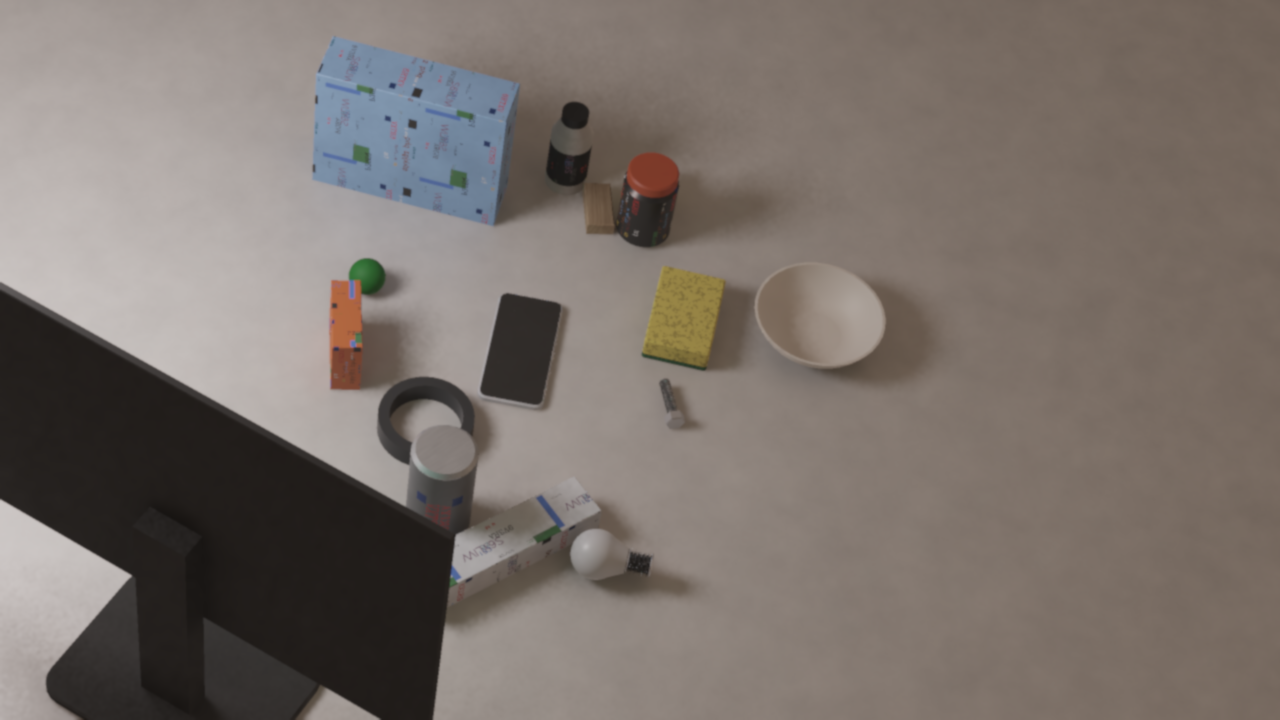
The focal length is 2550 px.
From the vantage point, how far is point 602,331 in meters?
2.75

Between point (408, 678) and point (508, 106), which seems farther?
point (508, 106)

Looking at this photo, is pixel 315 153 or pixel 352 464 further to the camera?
pixel 315 153

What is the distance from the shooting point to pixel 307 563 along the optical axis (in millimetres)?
2141

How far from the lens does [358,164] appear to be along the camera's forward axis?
2.80m

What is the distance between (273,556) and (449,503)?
0.36m

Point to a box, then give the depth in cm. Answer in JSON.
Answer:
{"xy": [413, 130], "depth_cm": 273.6}

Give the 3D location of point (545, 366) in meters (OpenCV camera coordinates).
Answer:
(-0.100, 0.007, 2.706)

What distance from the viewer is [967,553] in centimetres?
263.6

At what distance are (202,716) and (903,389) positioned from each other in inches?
33.07

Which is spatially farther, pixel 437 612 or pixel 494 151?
pixel 494 151

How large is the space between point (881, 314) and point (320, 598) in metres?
0.84

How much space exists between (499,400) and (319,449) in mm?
197

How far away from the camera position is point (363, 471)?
2.60 metres

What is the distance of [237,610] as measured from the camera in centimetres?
226.4

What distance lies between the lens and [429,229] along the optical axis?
9.228 feet

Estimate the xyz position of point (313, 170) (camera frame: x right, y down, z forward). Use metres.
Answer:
(-0.361, -0.209, 2.822)

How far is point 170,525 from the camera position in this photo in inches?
86.75
